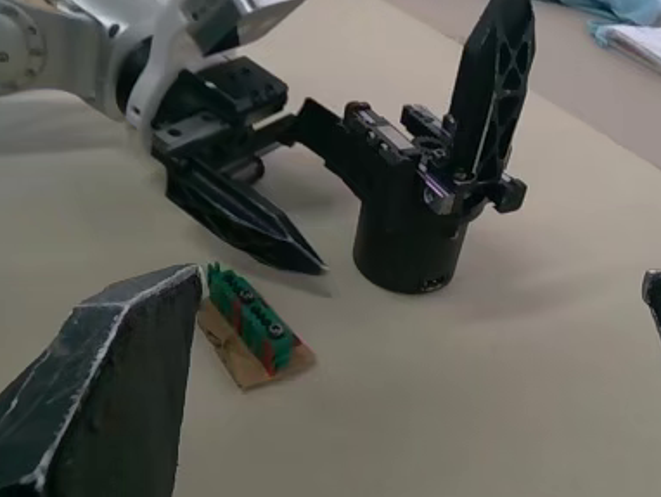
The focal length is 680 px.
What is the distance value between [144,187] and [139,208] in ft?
0.057

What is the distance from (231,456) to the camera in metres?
0.219

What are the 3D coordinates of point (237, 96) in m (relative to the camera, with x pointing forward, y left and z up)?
(0.310, 0.041, 0.069)

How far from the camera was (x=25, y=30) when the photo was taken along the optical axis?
0.315 m

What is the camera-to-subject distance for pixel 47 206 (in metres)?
0.313

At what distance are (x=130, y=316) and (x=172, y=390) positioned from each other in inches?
0.74

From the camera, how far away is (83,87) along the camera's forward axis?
334mm

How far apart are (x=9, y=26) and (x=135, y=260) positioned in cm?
12.5

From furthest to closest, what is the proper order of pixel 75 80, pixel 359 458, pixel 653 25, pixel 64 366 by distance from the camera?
pixel 653 25 > pixel 75 80 > pixel 359 458 > pixel 64 366

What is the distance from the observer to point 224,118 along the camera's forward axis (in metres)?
0.308

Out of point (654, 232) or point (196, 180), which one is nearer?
point (196, 180)

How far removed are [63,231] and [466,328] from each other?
17.6 centimetres

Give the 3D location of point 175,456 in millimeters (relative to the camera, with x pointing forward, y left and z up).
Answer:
(95, 20, -28)

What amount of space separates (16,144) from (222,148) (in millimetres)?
118

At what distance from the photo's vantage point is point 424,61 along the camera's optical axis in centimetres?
52.3

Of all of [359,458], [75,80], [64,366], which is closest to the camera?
[64,366]

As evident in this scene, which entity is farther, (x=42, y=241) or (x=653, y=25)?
(x=653, y=25)

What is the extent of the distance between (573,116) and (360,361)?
305mm

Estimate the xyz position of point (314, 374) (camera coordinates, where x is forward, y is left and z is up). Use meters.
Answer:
(0.250, 0.005, -0.045)

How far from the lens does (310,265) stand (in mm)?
288

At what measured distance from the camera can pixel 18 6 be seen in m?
0.312

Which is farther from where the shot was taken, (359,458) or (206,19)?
(206,19)

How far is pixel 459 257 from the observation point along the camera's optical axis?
319mm
